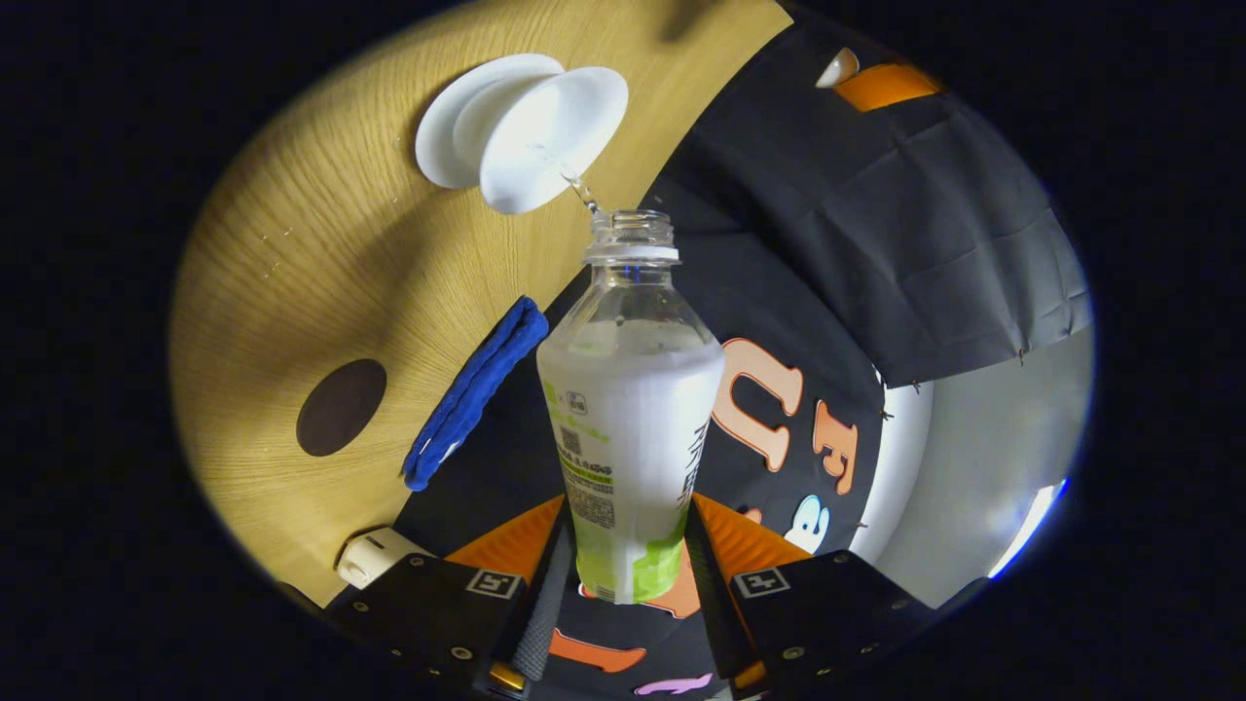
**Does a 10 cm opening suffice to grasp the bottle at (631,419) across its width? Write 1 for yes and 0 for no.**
1

